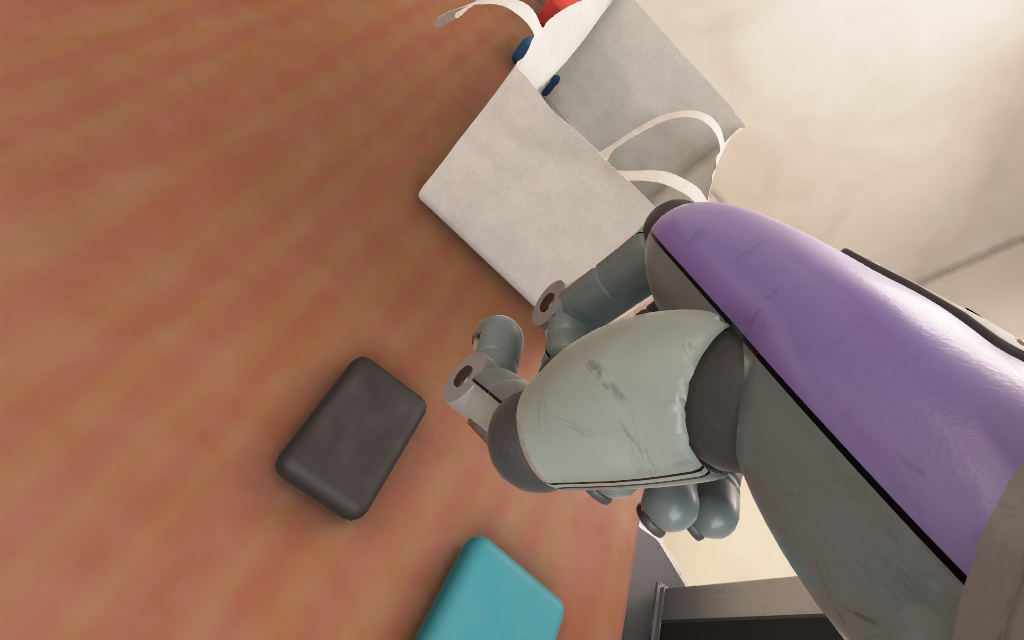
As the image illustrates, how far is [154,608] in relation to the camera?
13.17 inches

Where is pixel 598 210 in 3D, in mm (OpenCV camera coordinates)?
(87, -110, 539)

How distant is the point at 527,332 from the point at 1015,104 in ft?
9.417

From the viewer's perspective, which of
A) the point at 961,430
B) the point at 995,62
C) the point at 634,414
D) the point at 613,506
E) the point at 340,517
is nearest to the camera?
the point at 961,430

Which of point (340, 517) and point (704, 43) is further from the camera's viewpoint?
point (704, 43)

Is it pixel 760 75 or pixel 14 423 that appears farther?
pixel 760 75

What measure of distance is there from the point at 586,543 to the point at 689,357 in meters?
0.519

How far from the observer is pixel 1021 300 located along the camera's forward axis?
2479 millimetres

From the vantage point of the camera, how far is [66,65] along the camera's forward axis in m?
0.451

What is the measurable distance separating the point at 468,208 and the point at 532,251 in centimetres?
8.5

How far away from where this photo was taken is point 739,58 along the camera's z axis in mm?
2496

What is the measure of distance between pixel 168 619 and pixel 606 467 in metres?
0.374

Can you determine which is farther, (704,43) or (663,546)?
(704,43)

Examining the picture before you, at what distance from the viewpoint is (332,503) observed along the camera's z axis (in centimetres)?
40.0

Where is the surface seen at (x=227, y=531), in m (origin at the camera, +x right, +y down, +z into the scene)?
(-0.198, 0.147, 0.374)

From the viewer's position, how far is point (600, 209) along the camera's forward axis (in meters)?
0.537

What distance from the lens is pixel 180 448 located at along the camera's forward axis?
0.379 meters

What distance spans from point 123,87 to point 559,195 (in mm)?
403

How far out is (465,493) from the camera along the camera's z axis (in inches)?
19.38

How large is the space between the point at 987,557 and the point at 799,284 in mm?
41

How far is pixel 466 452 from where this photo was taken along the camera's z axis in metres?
0.512

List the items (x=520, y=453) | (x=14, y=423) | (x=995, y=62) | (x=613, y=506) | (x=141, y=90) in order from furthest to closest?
(x=995, y=62) → (x=613, y=506) → (x=141, y=90) → (x=14, y=423) → (x=520, y=453)

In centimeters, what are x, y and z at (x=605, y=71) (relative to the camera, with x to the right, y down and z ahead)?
(14.2, -37.9, 81.8)
